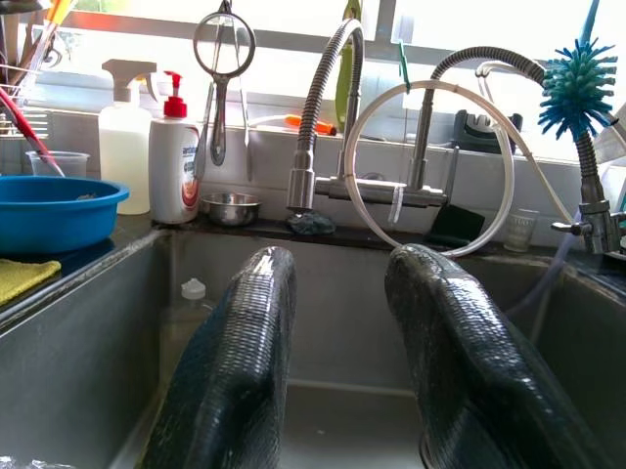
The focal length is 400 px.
(1) Would the sink @ [88, 332] be more than 10 inches from the camera in this shot? Write 1 for yes and 0 for no.
Solution: 1
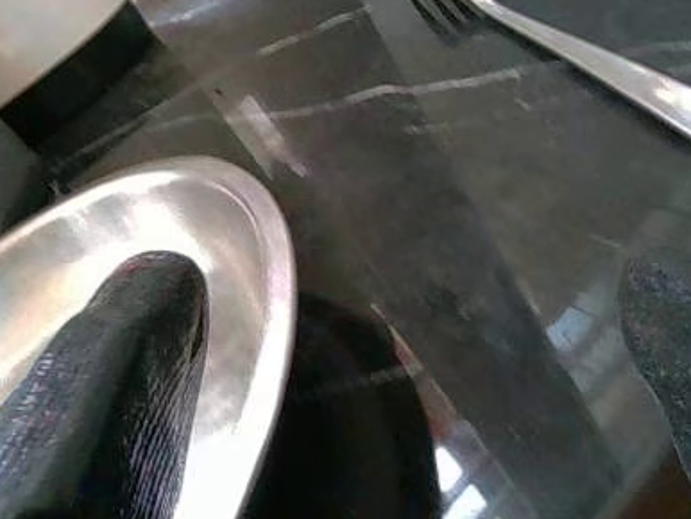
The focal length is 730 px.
(2) Would the fork @ [611, 67] be more than 4 inches from the camera in this shot? Write 1 for yes and 0 for no.
Solution: 1
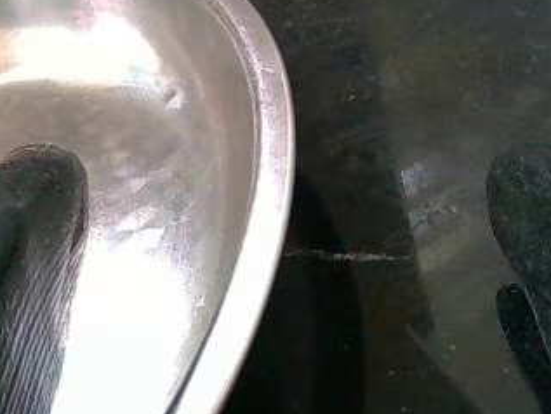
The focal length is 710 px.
(3) Would the black counter @ [409, 58] be more than 20 inches from the camera in this shot? Write 1 for yes and 0 for no.
Solution: 0
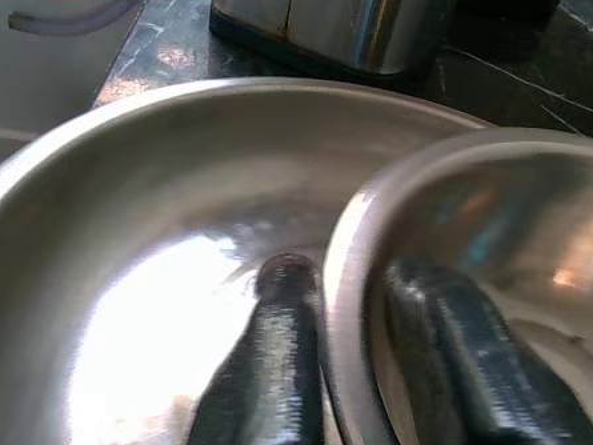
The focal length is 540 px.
(4) Would the smaller steel bowl @ [564, 327] be more than 10 inches from the camera in this shot? Write 1 for yes and 0 for no.
Solution: 0
